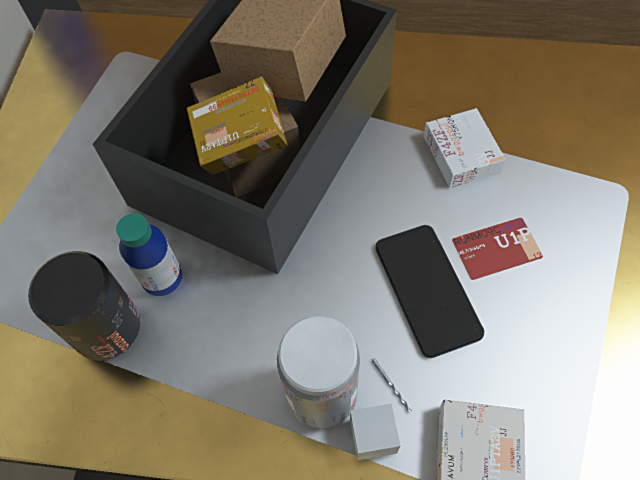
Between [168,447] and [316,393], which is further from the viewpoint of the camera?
[168,447]

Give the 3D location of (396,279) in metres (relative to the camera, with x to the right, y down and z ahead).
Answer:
(0.082, 0.042, 0.689)

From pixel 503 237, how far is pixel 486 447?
0.778 ft

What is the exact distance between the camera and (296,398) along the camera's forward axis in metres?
0.54

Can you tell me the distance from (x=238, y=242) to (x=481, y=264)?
0.864 ft

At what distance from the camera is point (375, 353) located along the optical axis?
66.0 cm

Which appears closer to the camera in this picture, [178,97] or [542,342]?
[542,342]

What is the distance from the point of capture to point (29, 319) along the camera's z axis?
68.9cm

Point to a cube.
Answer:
[374,431]

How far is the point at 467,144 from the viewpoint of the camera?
74.5 cm

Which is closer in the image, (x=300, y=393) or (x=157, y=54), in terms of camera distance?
(x=300, y=393)

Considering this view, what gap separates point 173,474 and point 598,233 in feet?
1.69

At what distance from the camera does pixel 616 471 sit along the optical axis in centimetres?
60.2

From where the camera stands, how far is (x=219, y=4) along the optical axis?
0.74 metres

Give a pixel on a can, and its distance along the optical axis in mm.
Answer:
(84, 305), 575 mm

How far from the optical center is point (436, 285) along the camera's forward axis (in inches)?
26.95

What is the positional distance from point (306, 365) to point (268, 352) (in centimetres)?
15.0

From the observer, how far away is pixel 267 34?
647 mm

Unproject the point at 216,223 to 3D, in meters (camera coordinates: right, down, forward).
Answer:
(-0.107, -0.017, 0.666)
